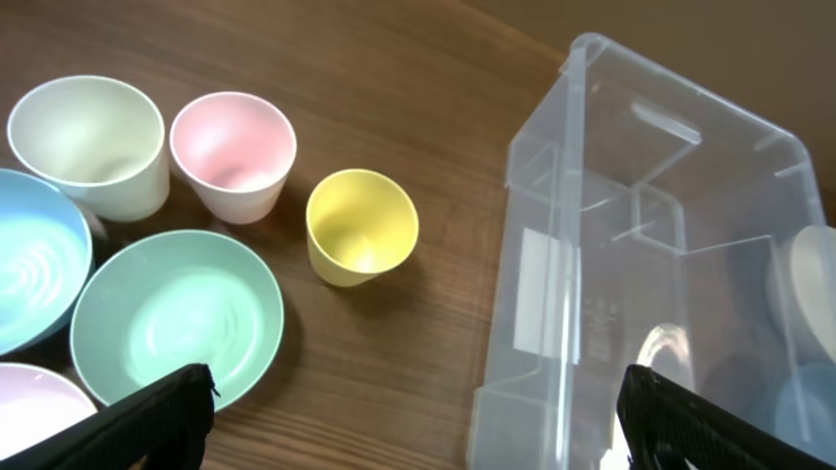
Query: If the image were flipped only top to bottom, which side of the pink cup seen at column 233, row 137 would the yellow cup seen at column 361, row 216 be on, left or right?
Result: right
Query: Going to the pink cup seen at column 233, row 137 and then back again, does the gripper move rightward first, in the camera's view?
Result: no
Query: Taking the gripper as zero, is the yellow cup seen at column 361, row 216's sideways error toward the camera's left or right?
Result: left
